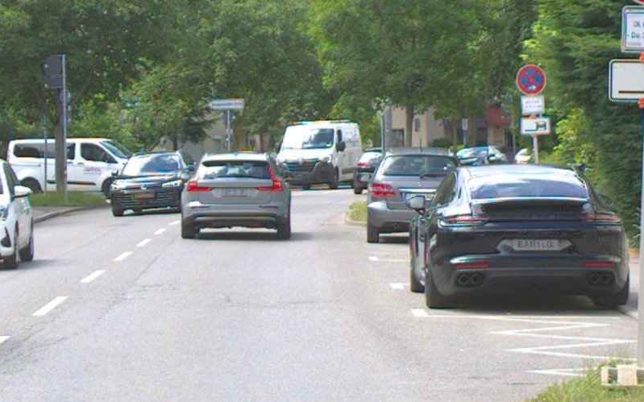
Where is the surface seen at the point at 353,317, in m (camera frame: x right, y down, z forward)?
(0.28, 1.04, 24.67)

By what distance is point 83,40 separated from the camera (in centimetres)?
7866

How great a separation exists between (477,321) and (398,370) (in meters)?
5.74

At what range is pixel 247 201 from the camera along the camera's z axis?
45.8 m

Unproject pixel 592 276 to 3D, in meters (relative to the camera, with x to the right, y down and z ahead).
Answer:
(2.55, 0.71, 26.13)

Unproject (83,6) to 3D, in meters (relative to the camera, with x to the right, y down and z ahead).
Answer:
(-6.81, -5.54, 78.72)

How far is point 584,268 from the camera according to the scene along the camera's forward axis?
2608cm

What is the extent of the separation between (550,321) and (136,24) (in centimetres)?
5537

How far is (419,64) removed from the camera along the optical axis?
56.9m

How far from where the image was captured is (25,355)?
19.6 m

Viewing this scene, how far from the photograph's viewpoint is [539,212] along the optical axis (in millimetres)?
26231

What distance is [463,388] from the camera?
1753 cm

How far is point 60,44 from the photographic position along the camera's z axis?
7804 cm

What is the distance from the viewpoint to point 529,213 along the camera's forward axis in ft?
86.1
